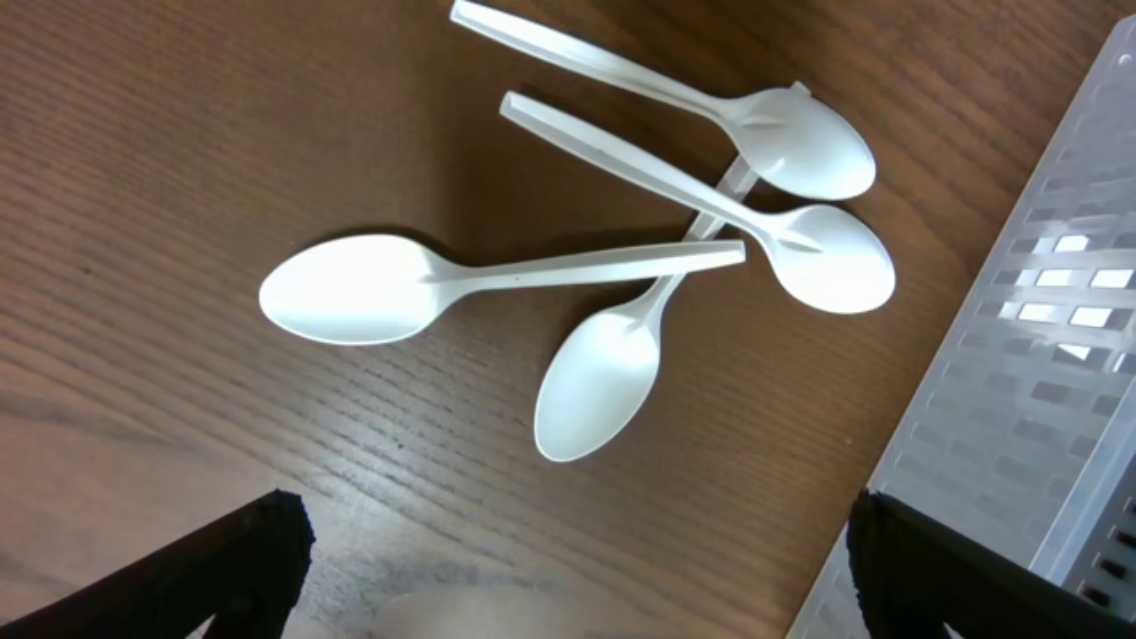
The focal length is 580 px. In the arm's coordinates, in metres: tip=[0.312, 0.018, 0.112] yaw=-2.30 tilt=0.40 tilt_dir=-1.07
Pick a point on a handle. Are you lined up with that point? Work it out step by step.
Handle: at (636, 263)
Where the gripper would land: (522, 383)
Gap right in the picture ≈ 0.039 m
Gap up in the picture ≈ 0.045 m
Picture right, in the arm's axes = (cos(yaw), sin(yaw)) = (cos(-2.30), sin(-2.30)) = (-0.666, -0.746)
Picture up, in the arm's axes = (-sin(yaw), cos(yaw)) = (0.746, -0.666)
Move = gap right × picture right + gap up × picture up = 0.039 × (-0.666, -0.746) + 0.045 × (0.746, -0.666) = (0.008, -0.059) m
New position = tip + move = (0.312, 0.018) + (0.008, -0.059) = (0.320, -0.041) m
Distance to move = √(0.008² + (-0.059)²) = 0.060 m
Lined up (within 0.02 m)? 0.060 ≥ 0.02, so no
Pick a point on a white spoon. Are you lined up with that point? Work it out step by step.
White spoon: at (361, 290)
Where the gripper would land: (522, 383)
Gap right in the picture ≈ -0.057 m
Gap up in the picture ≈ 0.035 m
Picture right, in the arm's axes = (cos(yaw), sin(yaw)) = (cos(-2.30), sin(-2.30)) = (-0.666, -0.746)
Picture up, in the arm's axes = (-sin(yaw), cos(yaw)) = (0.746, -0.666)
Move = gap right × picture right + gap up × picture up = -0.057 × (-0.666, -0.746) + 0.035 × (0.746, -0.666) = (0.064, 0.019) m
New position = tip + move = (0.312, 0.018) + (0.064, 0.019) = (0.376, 0.037) m
Distance to move = √(0.064² + 0.019²) = 0.067 m
Lined up (within 0.02 m)? 0.067 ≥ 0.02, so no
